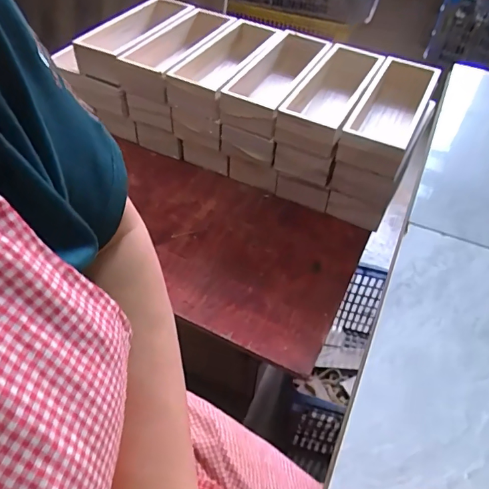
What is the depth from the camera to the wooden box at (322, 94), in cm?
81.4
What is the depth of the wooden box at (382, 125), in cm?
79.0
